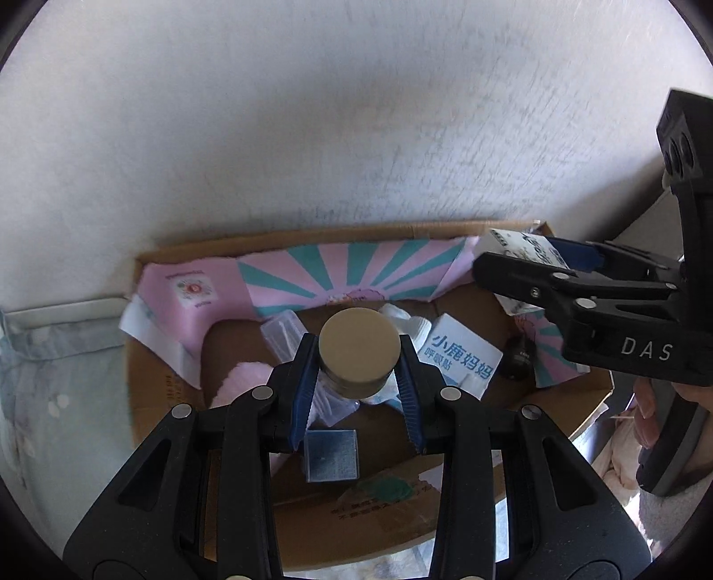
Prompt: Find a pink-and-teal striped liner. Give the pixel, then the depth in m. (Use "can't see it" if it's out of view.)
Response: <348, 272>, 0.19 m

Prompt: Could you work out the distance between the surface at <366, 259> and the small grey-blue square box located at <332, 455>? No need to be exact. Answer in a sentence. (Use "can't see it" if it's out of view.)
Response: Measured in 3D, the distance from the surface at <366, 259> to the small grey-blue square box located at <332, 455> is 0.13 m.

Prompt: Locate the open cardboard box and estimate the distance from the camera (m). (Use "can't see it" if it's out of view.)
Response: <147, 402>, 0.11 m

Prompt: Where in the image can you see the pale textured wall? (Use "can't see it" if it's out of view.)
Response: <312, 112>

